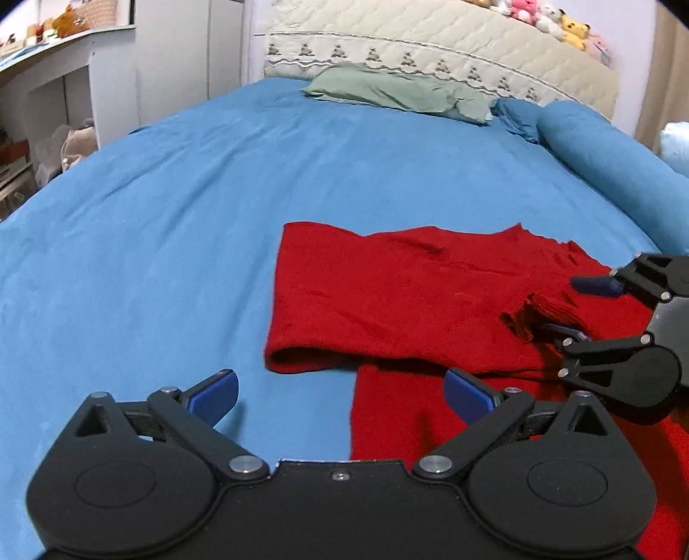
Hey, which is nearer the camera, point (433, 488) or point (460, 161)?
Of the two, point (433, 488) and point (460, 161), the one nearest the camera is point (433, 488).
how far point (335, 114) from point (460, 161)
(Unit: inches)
The distance separating point (335, 114) and point (460, 161) is roughly 14.5 inches.
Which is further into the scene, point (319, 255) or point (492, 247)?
Of point (319, 255) and point (492, 247), the one sitting further away is point (492, 247).
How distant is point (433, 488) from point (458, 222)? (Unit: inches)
As the crow flies, point (458, 222) to point (433, 488) is 13.6 inches.
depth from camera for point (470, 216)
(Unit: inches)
From the viewpoint of this photo, point (470, 216) is 14.6 inches away.
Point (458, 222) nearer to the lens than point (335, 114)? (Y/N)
Y
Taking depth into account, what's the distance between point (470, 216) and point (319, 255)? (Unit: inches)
Point (319, 255) lies at a distance from point (470, 216) of about 8.9 inches.
